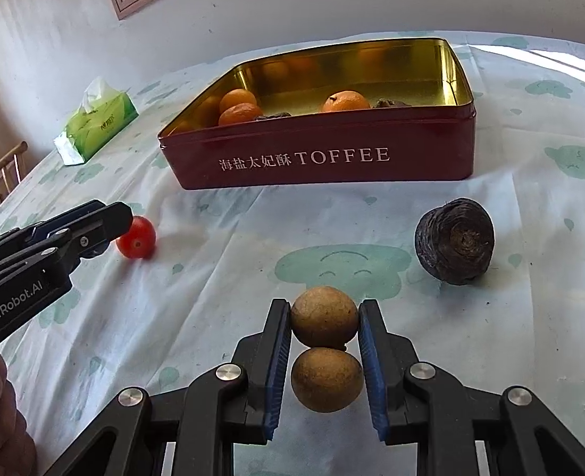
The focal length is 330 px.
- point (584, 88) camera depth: 0.227 m.
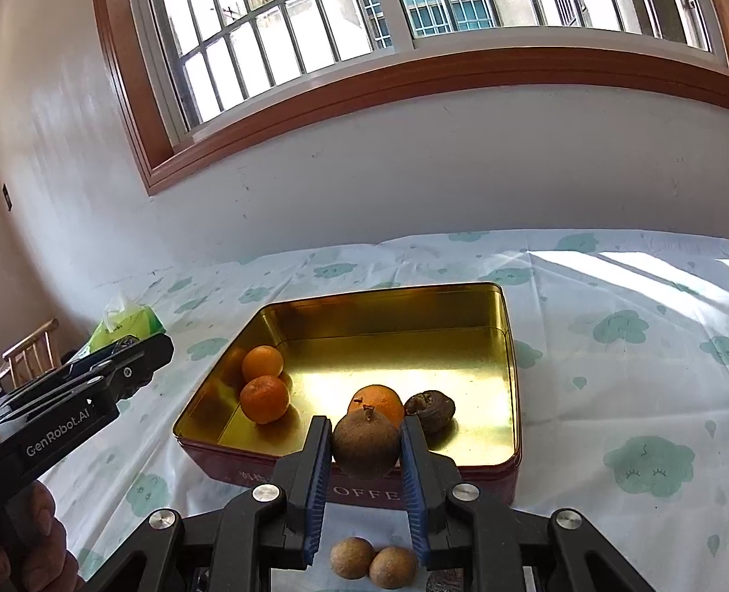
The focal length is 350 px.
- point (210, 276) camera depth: 0.657 m.
